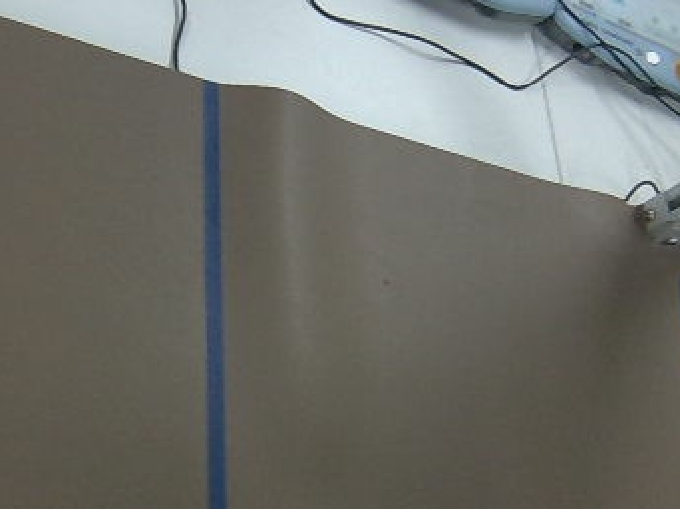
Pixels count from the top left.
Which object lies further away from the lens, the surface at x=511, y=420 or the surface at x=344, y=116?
I think the surface at x=344, y=116.
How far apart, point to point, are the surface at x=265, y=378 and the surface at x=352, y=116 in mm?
About 349 mm.
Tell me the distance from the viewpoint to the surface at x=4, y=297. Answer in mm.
About 448 mm.
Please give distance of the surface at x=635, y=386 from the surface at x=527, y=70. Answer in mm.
Around 397 mm, point to point.
